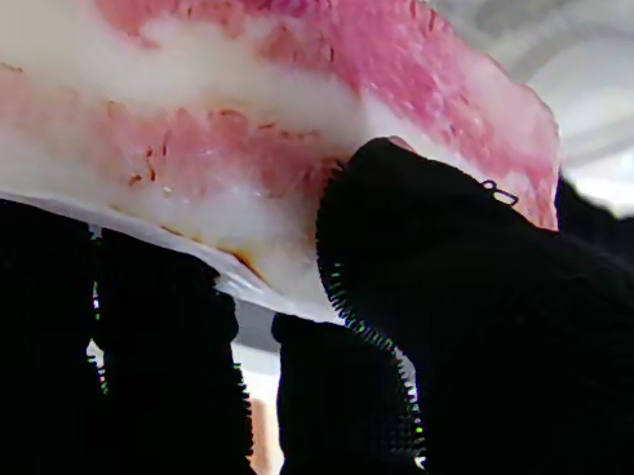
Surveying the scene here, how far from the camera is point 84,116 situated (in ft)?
0.299

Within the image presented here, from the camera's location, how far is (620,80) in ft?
1.319

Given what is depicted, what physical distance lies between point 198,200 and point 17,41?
0.032 meters

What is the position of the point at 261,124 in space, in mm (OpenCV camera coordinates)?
(-8, -16, 103)

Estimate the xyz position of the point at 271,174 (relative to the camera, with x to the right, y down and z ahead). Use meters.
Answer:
(-0.007, -0.009, 0.104)

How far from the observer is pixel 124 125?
0.094 metres

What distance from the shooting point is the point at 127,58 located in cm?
9.4

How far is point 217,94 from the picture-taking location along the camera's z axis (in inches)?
3.96

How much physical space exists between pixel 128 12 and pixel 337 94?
1.30 inches

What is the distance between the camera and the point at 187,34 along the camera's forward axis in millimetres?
99

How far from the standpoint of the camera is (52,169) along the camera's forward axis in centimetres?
8.9

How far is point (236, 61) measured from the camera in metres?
0.102

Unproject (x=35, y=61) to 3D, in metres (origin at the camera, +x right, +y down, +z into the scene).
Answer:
(-0.036, -0.023, 0.088)

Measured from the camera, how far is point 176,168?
3.83 inches
